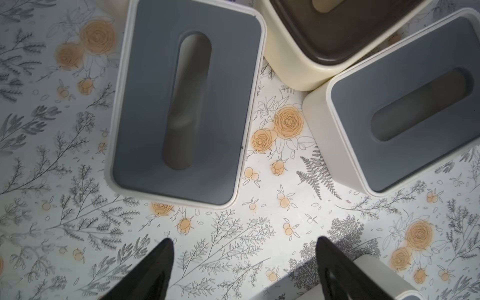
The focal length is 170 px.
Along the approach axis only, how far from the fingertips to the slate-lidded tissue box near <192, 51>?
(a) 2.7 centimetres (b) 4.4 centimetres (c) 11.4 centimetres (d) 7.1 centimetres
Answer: (c) 11.4 centimetres
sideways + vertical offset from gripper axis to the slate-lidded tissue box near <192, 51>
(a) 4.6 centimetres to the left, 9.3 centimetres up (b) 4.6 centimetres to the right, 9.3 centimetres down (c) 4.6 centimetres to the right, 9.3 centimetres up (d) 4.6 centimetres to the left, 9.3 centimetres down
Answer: (a) 4.6 centimetres to the left, 9.3 centimetres up
